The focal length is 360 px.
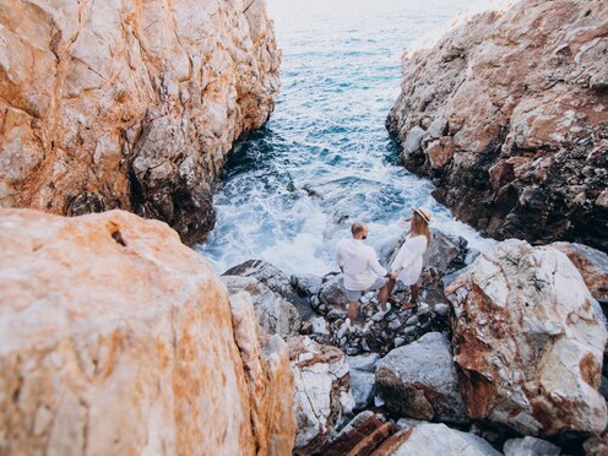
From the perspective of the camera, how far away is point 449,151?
11.8 metres

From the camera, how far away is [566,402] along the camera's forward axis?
4028mm

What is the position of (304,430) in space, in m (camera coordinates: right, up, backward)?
(0.01, -2.61, -4.64)

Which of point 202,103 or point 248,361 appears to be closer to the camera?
point 248,361

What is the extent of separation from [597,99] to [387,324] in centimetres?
702

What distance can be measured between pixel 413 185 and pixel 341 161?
12.7 ft

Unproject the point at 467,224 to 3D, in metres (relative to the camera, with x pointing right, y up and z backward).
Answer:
(4.80, 0.10, -10.54)

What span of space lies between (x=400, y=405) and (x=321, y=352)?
1.34 meters

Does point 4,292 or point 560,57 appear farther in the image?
point 560,57

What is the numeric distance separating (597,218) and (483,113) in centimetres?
469

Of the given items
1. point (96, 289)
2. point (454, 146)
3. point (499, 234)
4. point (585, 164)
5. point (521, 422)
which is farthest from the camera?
point (454, 146)

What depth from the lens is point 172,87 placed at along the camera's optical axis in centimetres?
1077

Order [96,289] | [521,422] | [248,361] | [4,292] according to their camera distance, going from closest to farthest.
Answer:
1. [4,292]
2. [96,289]
3. [248,361]
4. [521,422]

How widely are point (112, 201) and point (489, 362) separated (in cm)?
858

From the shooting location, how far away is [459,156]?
11075mm

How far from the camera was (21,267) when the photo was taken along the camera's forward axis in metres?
1.99

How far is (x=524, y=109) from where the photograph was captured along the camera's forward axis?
947 cm

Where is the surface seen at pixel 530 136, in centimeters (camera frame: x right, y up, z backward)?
(559, 226, -887)

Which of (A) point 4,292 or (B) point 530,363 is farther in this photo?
(B) point 530,363

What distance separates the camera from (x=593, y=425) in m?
3.93

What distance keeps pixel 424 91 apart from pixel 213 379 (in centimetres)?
1501

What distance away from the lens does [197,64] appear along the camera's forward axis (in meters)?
12.0

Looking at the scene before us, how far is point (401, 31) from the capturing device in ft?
125
